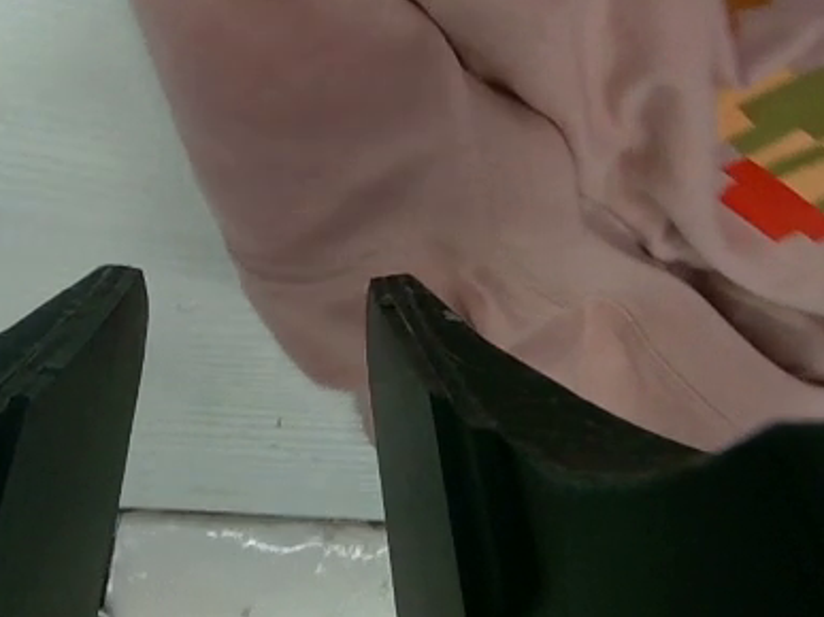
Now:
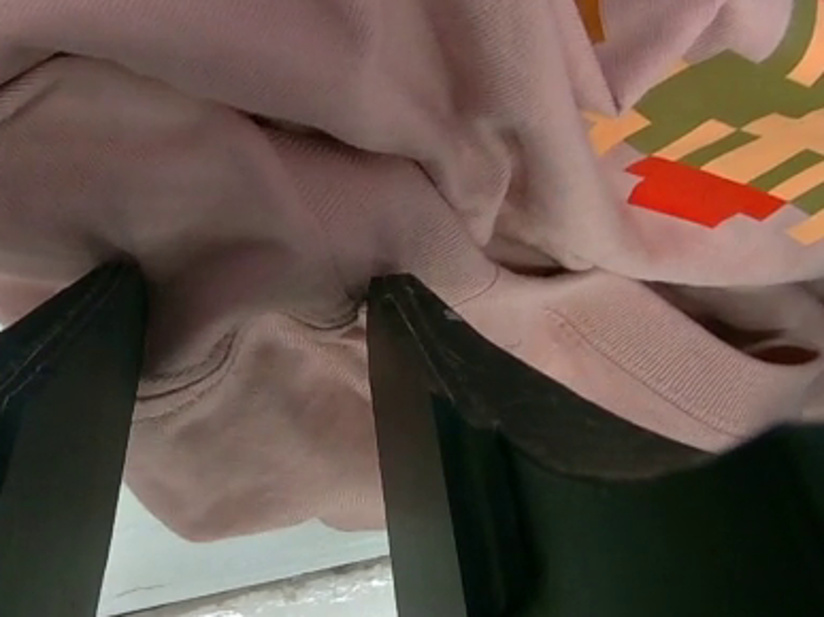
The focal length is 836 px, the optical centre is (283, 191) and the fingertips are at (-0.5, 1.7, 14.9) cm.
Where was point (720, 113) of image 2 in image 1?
[808, 124]
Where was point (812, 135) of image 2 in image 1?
out of view
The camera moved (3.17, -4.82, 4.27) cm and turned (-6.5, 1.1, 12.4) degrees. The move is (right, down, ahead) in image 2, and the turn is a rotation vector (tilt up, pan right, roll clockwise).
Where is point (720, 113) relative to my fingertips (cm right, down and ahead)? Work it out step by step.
In image 1: (808, 124)
Lens distortion: small
With the camera's turn undone = (808, 124) rotated by (6.5, -1.1, -12.4) degrees = (761, -82)
Disparity in y = -82 - 113 = -195 px
Pixels from centre = -82 - 191 = -273 px
Depth = (focal length * move down - pixels from centre * move ahead) / disparity = (836 * (-4.82) - (-273) * 4.27) / (-195) = (-4029.52 - (-1165.71)) / (-195) = -2863.81 / (-195) = 14.7 cm
Right of the camera = (x - centre x) * depth / focal length = (720 - 283) * 14.7 / 836 = 7.7 cm
Down from the camera = (y - centre y) * depth / focal length = (113 - 191) * 14.7 / 836 = -1.4 cm
Offset = (right, down, depth) - fingertips = (7.7, -1.4, 14.7) - (-0.5, 1.7, 14.9) = (8.2, -3.1, -0.2) cm
Would the fingertips close on that exact spot? no
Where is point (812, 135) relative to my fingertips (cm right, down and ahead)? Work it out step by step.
In image 1: out of view, so can't triangulate
Depth by eye ~ 15.2 cm
Right of the camera ~ 9.8 cm
Down from the camera ~ -1.0 cm
Offset = (right, down, depth) - fingertips = (9.8, -1.0, 15.2) - (-0.5, 1.7, 14.9) = (10.3, -2.7, 0.3) cm
Would the fingertips close on that exact spot? no
